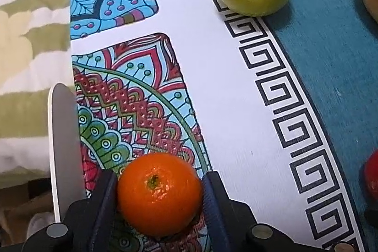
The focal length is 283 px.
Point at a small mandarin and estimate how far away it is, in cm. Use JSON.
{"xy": [160, 194], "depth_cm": 10.4}
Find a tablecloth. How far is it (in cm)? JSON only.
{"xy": [254, 110], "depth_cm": 14.3}
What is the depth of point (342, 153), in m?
0.123
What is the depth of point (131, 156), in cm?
14.3
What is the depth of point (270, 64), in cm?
15.4
